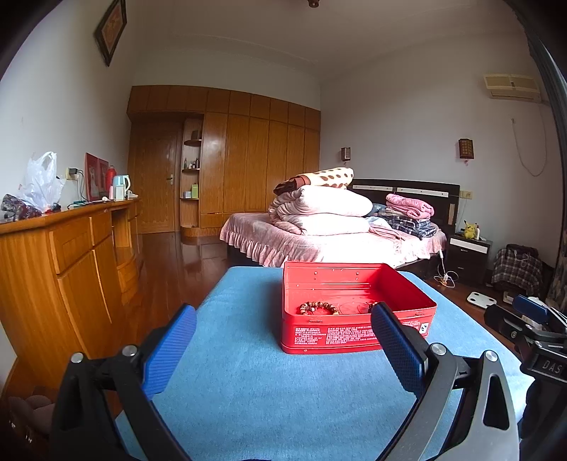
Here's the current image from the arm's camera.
How far are the spot at [273, 364] and the spot at [346, 104] from each other (meters)? Reply in plain English.
The actual distance between the spot at [273, 364] and the spot at [346, 104] is close to 4.21 meters.
How far are the spot at [348, 120] and the spot at [221, 126] from each other (meters)? Reply in plain English.
The actual distance between the spot at [348, 120] and the spot at [221, 126] is close to 2.19 meters.
How far are the spot at [259, 406] and the spot at [264, 210] from each other (meters)? Reply in plain English.
The actual distance between the spot at [259, 406] and the spot at [264, 210] is close to 3.71 meters.
If I'm looking through this camera, how far away is the spot at [348, 120] (meters)? Reply in plain English.
From where the picture was taken, the spot at [348, 120] is about 3.33 meters away.
